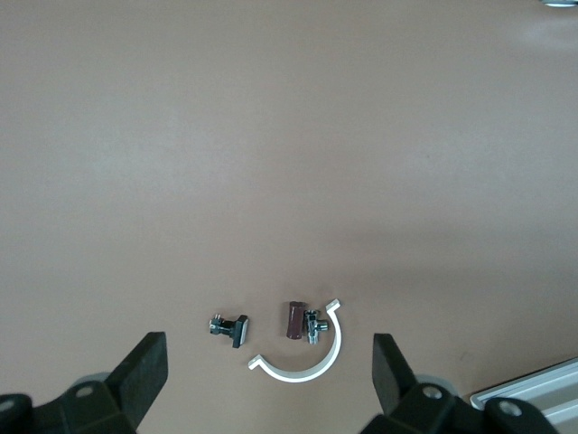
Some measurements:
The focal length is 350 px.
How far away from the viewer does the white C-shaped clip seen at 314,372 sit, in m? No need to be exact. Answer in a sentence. From where the picture was taken, the white C-shaped clip seen at 314,372 is about 0.63 m away.
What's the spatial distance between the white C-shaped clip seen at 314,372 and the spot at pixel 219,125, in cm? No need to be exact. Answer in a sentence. Between the white C-shaped clip seen at 314,372 and the spot at pixel 219,125, the distance is 47 cm.
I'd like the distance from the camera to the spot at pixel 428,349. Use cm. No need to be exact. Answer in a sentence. The estimated depth of the spot at pixel 428,349 from the camera is 66 cm.
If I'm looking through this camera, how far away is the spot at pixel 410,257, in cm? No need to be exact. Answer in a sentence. Measured from the camera, the spot at pixel 410,257 is 64 cm away.
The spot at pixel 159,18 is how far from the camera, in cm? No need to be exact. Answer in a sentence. From the lens, the spot at pixel 159,18 is about 58 cm away.
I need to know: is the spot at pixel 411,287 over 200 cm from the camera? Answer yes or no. no
